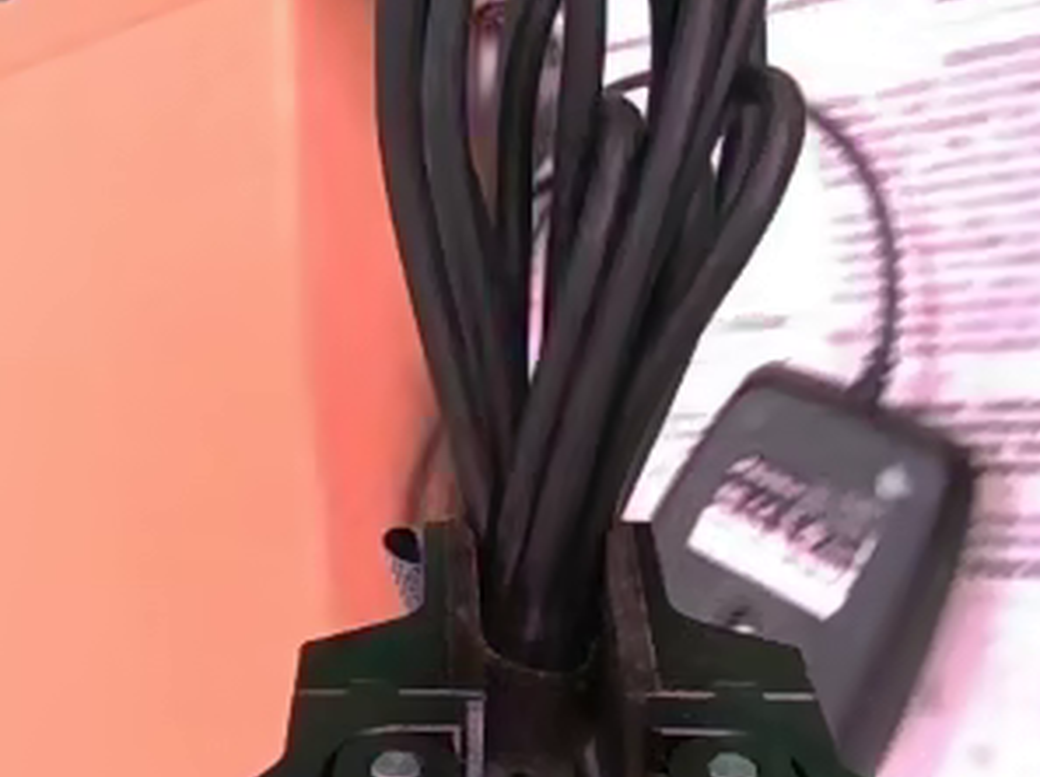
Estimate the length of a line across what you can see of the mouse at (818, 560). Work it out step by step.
Real size ≈ 5.5 cm
Edges: (667, 492), (938, 615)
Apparent size = √((938 - 667)² + (615 - 492)²) = 298 px
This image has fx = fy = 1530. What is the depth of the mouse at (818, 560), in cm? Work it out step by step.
Depth = focal length · real size / apparent size = 1530 · 5.5 / 298 = 28.2 cm
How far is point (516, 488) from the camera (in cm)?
15.3
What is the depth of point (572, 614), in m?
0.16
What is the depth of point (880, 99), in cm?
26.8
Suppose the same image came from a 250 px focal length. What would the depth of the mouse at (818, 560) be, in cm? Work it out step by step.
Depth = focal length · real size / apparent size = 250 · 5.5 / 298 = 4.6 cm
